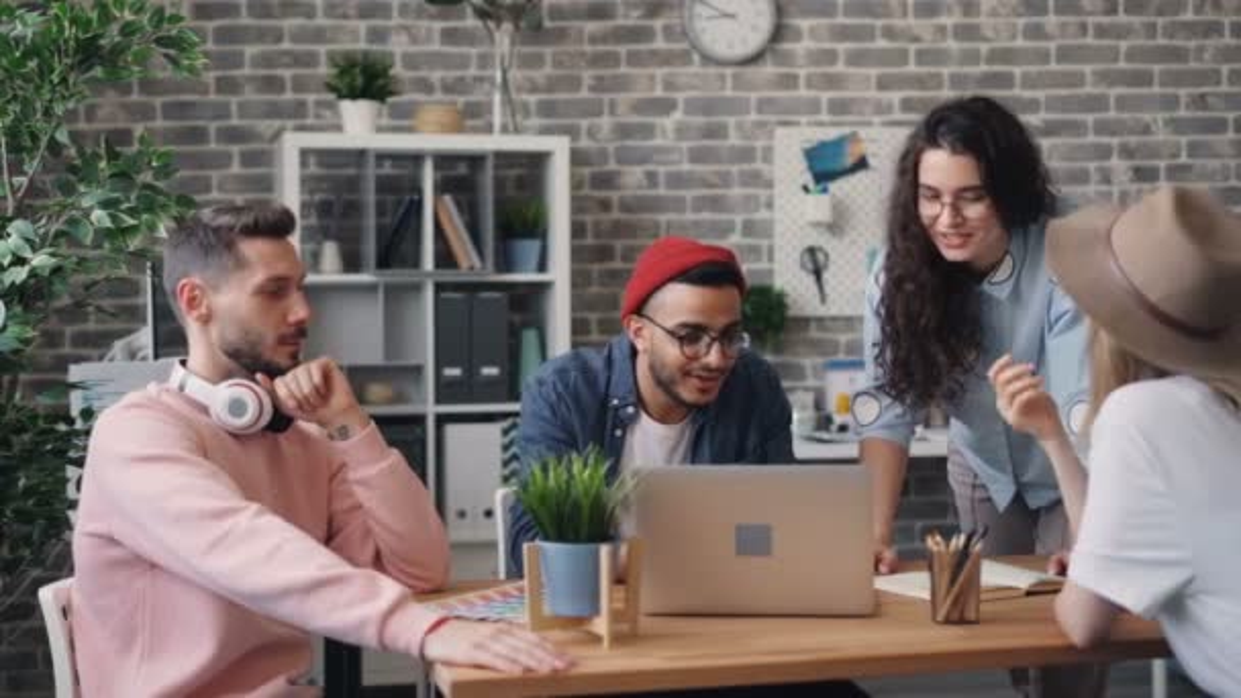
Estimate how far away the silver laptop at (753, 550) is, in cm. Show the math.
Endpoints: (634, 537), (872, 537)
Real size ≈ 33.8 cm
Apparent size = 872 − 634 = 238 px
Focal length ≈ 1670 px
Depth = focal length × real size / apparent size = 1670 × 33.8 / 238 = 237.2 cm
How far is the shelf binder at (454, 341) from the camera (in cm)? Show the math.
Endpoints: (452, 292), (452, 402)
Real size ≈ 34.0 cm
Apparent size = 402 − 292 = 110 px
Depth = focal length × real size / apparent size = 1670 × 34.0 / 110 = 516.2 cm
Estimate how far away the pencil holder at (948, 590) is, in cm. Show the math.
Endpoints: (951, 551), (951, 624)
Real size ≈ 10.2 cm
Apparent size = 624 − 551 = 73 px
Depth = focal length × real size / apparent size = 1670 × 10.2 / 73 = 233.3 cm
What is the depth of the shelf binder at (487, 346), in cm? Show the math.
Endpoints: (490, 291), (490, 401)
Real size ≈ 34.1 cm
Apparent size = 401 − 291 = 110 px
Depth = focal length × real size / apparent size = 1670 × 34.1 / 110 = 517.7 cm
